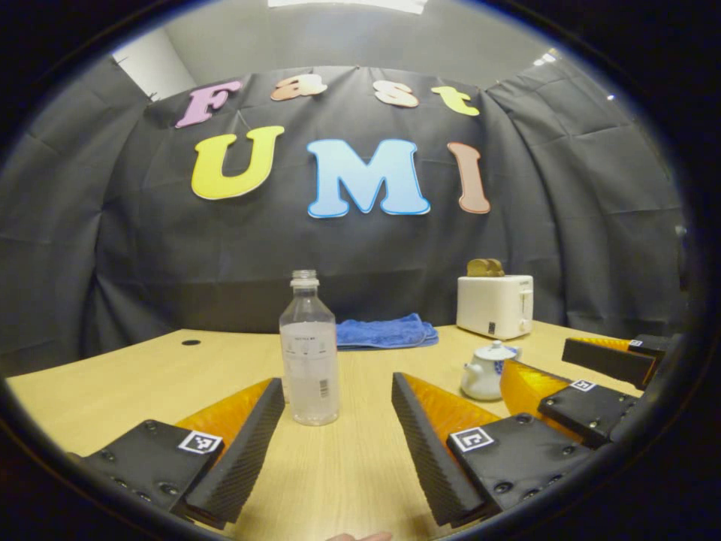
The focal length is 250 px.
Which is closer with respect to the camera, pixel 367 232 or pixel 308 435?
pixel 308 435

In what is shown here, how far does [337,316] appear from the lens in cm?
69.2

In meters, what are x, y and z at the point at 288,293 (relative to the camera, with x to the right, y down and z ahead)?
(-0.208, 0.076, 0.673)

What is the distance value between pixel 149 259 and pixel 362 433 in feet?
2.92

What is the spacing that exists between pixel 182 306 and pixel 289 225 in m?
0.49

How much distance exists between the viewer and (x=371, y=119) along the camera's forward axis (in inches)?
28.66

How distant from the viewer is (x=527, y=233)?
0.79 m

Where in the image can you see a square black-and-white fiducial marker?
(200,442)

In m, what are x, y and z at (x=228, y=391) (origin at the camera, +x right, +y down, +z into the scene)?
(-0.213, 0.230, 0.305)

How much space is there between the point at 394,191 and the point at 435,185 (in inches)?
6.14

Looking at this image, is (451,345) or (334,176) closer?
(451,345)

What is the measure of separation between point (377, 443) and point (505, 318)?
0.45m

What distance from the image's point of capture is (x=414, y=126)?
746mm

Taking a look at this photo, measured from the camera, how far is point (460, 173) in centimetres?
75.5

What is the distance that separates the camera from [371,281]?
697 mm

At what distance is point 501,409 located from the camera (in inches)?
9.04

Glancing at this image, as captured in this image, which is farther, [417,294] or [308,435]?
[417,294]

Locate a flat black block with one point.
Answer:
(147, 458)

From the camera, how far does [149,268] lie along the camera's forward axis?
0.61 meters
